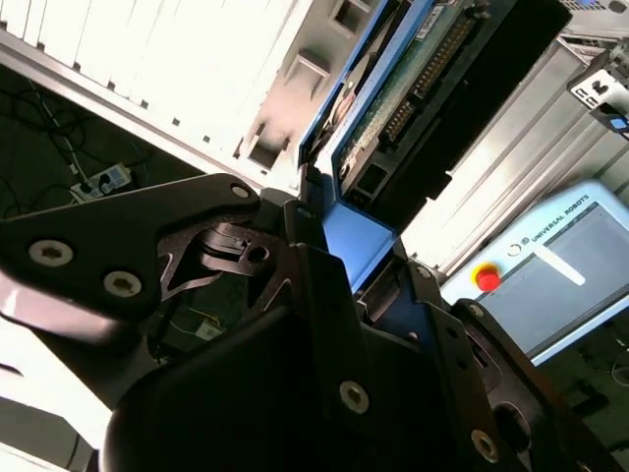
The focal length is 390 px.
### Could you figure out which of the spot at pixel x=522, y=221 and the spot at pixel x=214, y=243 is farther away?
From the camera's viewpoint, the farther of the spot at pixel x=522, y=221 and the spot at pixel x=214, y=243 is the spot at pixel x=522, y=221.

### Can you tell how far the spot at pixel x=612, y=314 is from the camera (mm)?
From where the picture was taken, the spot at pixel x=612, y=314 is about 559 mm away.

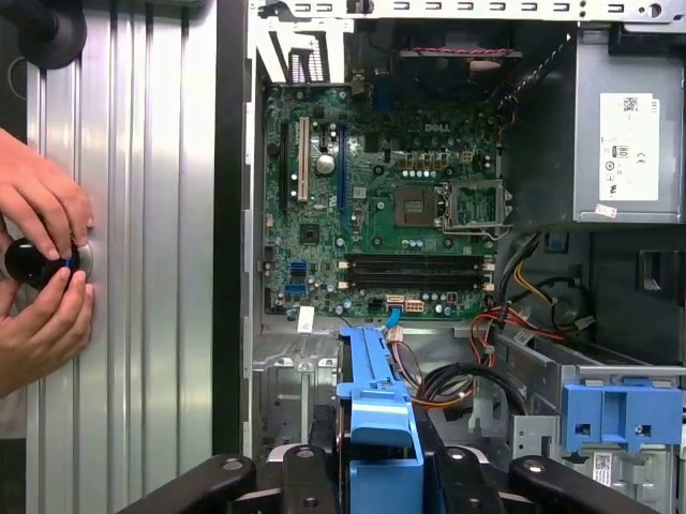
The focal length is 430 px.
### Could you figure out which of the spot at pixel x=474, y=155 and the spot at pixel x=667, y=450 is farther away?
From the camera's viewpoint, the farther of the spot at pixel x=474, y=155 and the spot at pixel x=667, y=450 is the spot at pixel x=474, y=155.

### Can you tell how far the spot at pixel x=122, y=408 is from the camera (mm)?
From where the picture was taken, the spot at pixel x=122, y=408 is about 473 mm away.

